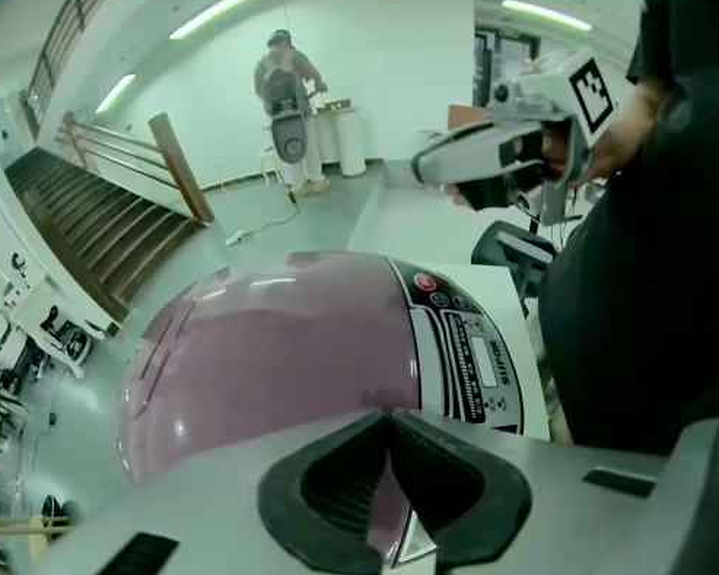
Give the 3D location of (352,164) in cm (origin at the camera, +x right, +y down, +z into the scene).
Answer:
(-10.5, -142.6, 239.8)

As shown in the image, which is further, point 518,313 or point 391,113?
point 391,113

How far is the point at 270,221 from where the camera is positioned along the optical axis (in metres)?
1.988

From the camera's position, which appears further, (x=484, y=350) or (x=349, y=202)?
(x=349, y=202)

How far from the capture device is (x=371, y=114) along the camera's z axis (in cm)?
225.1

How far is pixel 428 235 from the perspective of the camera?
187.9cm

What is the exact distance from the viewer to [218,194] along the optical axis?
3.009 m

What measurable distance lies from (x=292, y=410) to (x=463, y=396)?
10.0cm

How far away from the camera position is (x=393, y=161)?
102.74 inches

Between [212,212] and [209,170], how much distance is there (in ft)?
4.945

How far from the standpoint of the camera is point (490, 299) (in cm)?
41.8

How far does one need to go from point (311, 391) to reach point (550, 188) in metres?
0.252

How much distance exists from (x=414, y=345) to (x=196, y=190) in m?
2.835

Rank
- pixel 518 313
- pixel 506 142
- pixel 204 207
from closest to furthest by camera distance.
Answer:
1. pixel 506 142
2. pixel 518 313
3. pixel 204 207

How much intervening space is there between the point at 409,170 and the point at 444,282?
9.395 ft

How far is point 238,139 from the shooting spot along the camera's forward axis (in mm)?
2706

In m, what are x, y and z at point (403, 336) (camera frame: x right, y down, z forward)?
(0.028, 0.031, 0.135)

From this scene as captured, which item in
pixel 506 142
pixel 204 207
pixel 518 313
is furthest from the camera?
pixel 204 207

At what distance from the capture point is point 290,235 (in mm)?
1739

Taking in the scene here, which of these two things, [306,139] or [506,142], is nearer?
[506,142]

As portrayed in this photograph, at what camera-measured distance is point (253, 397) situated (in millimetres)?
117

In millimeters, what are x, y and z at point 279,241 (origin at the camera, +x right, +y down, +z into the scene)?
(-635, -367, 1708)

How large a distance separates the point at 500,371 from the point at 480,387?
0.025m
